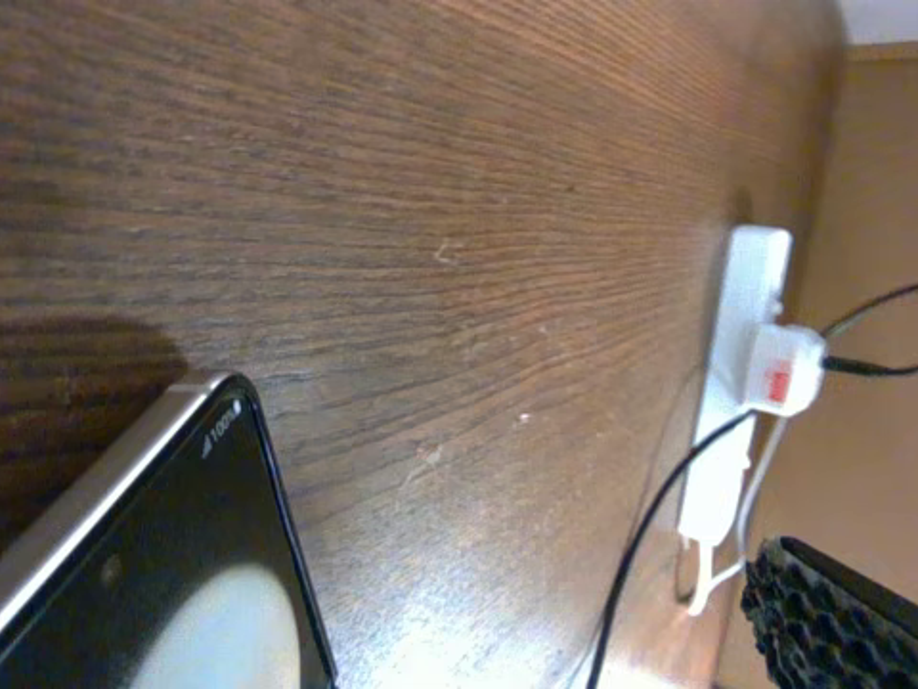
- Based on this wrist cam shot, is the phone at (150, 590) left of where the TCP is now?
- Yes
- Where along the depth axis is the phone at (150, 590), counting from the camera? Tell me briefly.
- It's 8.6 cm away.
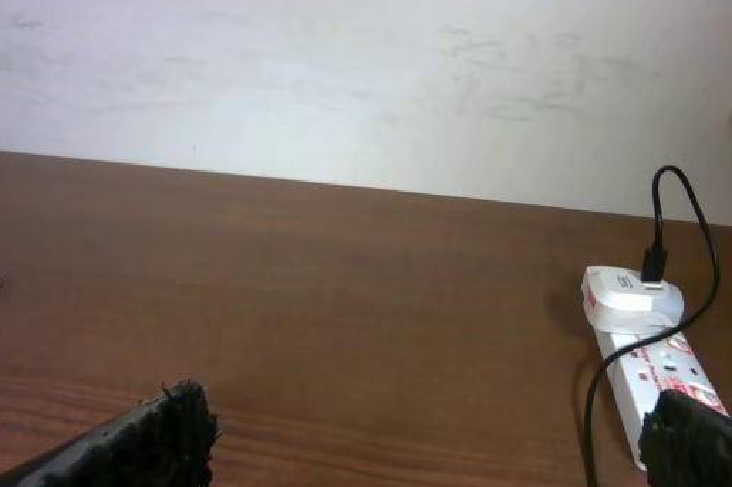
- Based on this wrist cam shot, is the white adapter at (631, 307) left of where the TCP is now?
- No
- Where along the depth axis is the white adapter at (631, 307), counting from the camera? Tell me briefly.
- It's 34.6 cm away.
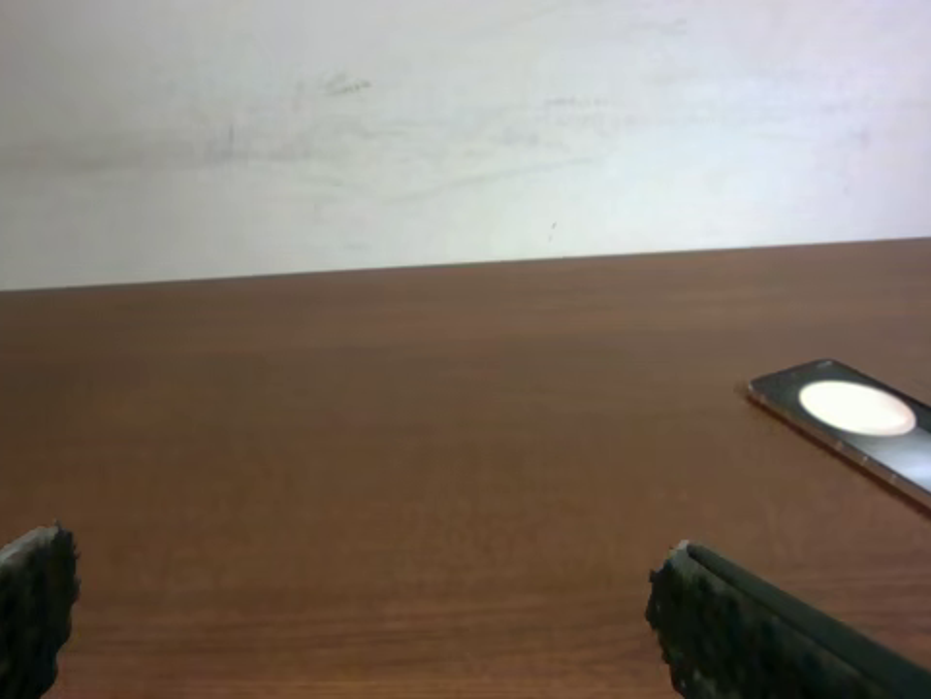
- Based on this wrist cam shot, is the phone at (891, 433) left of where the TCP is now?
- No
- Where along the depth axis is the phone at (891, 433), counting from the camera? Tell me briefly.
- It's 34.4 cm away.
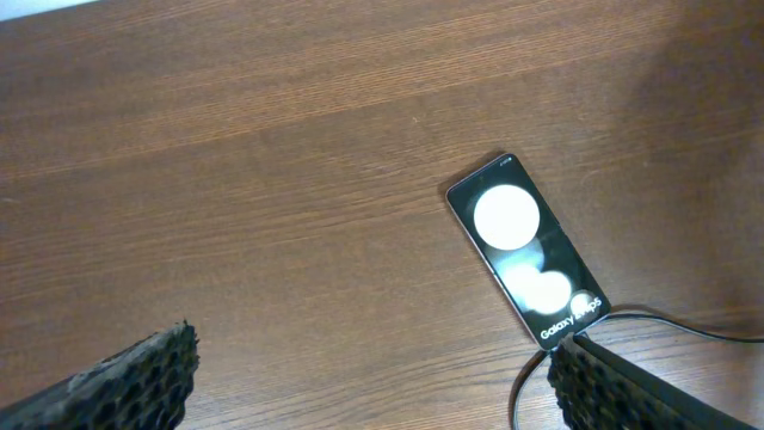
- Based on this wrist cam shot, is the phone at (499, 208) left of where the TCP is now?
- No
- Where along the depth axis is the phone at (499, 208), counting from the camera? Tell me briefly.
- It's 33.6 cm away.
